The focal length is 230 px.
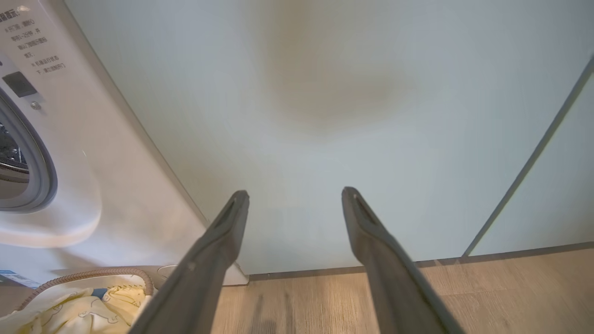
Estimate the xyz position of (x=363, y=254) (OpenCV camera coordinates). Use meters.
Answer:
(0.025, 0.032, 0.084)

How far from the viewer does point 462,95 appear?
20.0 centimetres

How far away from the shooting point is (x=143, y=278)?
0.404 meters

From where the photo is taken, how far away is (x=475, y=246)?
1.270ft

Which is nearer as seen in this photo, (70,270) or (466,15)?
(466,15)

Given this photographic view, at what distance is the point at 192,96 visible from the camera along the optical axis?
0.196 metres

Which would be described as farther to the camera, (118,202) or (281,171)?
(118,202)

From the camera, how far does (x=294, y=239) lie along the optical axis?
357 mm

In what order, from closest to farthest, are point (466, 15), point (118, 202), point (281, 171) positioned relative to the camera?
point (466, 15) < point (281, 171) < point (118, 202)

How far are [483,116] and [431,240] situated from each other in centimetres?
23.3

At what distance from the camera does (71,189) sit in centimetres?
30.1

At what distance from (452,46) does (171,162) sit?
0.281 m

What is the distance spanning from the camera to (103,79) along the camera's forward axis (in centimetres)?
18.4

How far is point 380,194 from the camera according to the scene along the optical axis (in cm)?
28.9

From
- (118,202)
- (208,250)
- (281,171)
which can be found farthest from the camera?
(118,202)

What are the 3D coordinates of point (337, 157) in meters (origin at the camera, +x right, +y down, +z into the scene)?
(0.045, -0.010, 0.246)

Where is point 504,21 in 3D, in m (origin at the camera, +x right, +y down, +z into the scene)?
(0.156, -0.109, 0.160)

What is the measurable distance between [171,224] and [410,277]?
33.7 centimetres

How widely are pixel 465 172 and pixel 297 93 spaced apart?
223mm

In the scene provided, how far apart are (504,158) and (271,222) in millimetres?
296

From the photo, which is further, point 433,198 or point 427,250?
point 427,250

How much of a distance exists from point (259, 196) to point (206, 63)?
0.164 metres

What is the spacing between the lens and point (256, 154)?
9.49 inches
